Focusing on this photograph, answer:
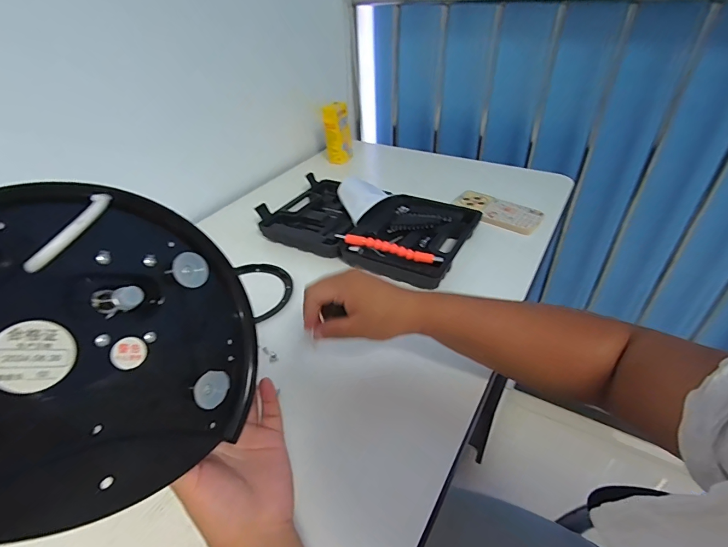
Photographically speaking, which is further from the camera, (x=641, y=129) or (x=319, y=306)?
(x=641, y=129)

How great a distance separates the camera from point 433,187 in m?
1.145

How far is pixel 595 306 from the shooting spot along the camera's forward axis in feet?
4.581

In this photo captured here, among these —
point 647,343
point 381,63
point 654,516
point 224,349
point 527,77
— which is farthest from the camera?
point 381,63

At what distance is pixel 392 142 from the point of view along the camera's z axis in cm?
116.7

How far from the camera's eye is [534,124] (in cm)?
104.2

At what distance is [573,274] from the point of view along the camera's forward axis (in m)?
1.398

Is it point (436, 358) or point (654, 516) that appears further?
point (436, 358)

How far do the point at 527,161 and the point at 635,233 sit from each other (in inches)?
18.77

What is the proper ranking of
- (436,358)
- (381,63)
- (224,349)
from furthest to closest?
(381,63) → (436,358) → (224,349)

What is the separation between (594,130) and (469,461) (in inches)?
38.95

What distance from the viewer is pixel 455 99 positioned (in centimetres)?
106.3

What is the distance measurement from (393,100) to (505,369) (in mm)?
957

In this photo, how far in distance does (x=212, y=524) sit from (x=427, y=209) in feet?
1.896

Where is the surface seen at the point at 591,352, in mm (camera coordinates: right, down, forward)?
(214, 74, 367)

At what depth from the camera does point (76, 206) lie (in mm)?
237

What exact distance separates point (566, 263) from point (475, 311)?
1.202 m

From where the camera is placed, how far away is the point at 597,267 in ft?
4.467

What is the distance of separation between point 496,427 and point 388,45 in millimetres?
1087

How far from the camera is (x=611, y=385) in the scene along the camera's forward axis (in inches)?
14.42

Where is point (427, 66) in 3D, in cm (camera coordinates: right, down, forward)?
(16.9, -54.8, 103.3)

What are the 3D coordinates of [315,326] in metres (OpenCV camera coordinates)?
(-0.047, 0.052, 0.377)

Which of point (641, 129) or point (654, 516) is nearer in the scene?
point (654, 516)
